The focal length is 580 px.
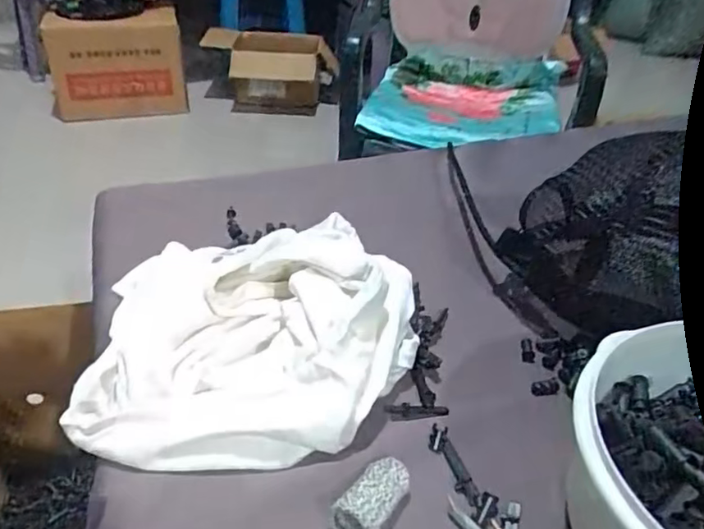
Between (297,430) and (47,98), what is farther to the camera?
(47,98)

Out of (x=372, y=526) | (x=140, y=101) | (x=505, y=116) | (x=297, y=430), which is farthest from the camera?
(x=140, y=101)

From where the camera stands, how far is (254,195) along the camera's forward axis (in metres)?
0.590

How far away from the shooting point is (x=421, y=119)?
1.098 m

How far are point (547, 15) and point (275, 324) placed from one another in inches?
36.80

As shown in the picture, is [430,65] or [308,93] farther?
[308,93]

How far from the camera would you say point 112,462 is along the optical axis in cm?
31.2

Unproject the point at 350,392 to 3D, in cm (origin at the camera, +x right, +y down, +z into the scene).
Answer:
(-0.1, 6.9, 31.2)

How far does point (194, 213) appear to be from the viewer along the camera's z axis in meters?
0.594

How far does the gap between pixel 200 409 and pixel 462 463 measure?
0.147 m

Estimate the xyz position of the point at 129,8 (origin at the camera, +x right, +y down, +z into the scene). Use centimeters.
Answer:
(-71.7, -82.3, 185.9)

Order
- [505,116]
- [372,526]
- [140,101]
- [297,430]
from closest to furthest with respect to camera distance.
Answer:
[372,526], [297,430], [505,116], [140,101]

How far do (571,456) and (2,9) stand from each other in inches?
106.09

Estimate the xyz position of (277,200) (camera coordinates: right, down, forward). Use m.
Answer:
(-0.077, -0.067, 0.596)

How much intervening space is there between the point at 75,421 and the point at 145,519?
0.074m

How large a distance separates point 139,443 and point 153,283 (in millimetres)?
135

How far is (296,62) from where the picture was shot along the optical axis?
1.811m

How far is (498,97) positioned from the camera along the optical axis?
3.735ft

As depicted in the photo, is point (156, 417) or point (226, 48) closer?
point (156, 417)

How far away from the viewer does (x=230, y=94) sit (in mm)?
1950

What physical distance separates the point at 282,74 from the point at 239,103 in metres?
0.176

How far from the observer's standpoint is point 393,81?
3.872 feet

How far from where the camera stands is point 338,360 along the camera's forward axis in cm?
31.9
